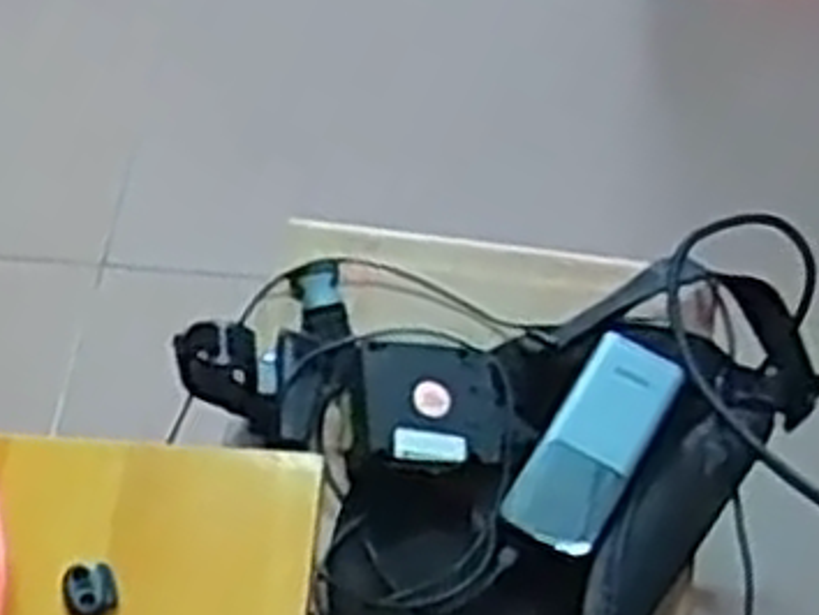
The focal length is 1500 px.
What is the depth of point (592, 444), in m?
0.803
